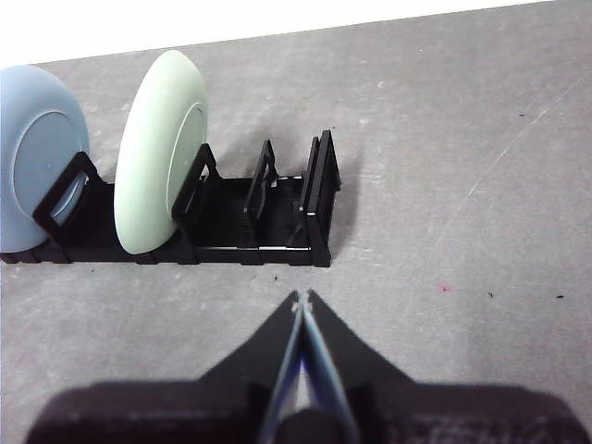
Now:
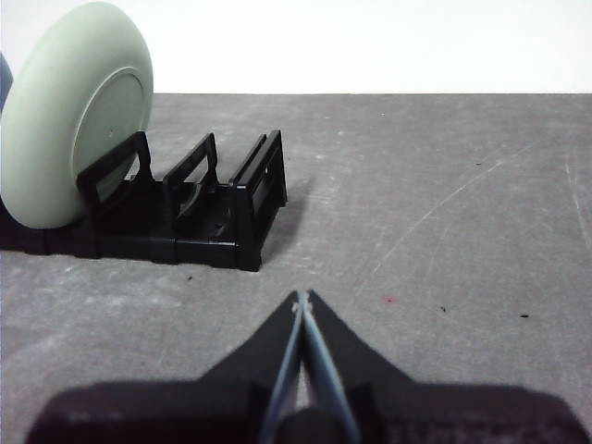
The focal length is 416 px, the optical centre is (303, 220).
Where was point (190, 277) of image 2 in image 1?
[275, 278]
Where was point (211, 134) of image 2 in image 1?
[267, 140]
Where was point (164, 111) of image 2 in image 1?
[200, 73]
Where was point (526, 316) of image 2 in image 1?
[562, 297]
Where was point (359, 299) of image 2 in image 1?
[419, 289]
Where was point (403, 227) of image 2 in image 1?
[451, 206]
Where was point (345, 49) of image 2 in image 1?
out of view
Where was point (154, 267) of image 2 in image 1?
[244, 269]
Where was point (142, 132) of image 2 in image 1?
[206, 144]
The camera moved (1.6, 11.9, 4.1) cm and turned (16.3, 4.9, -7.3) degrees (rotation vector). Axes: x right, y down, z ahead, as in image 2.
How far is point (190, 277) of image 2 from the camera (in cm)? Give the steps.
In image 1: (275, 278)
Lens distortion: small
With the camera's turn undone = (275, 278) rotated by (-16.3, -4.9, 7.3) degrees = (219, 401)
Disparity in y = 401 − 277 = 124 px
Pixels from centre = 401 − 220 = 181 px
Depth = (focal length × move down − pixels from centre × move ahead) / disparity = (416 × 11.9 − 181 × 4.1) / 124 = (4950.4 − 742.1) / 124 = 4208.3 / 124 = 33.9 cm
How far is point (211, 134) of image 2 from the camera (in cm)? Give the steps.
In image 1: (267, 140)
Lens distortion: small
With the camera's turn undone = (267, 140) rotated by (-16.3, -4.9, 7.3) degrees = (234, 253)
Disparity in y = 253 − 134 = 119 px
Pixels from centre = 253 − 220 = 33 px
Depth = (focal length × move down − pixels from centre × move ahead) / disparity = (416 × 11.9 − 33 × 4.1) / 119 = (4950.4 − 135.3) / 119 = 4815.1 / 119 = 40.5 cm
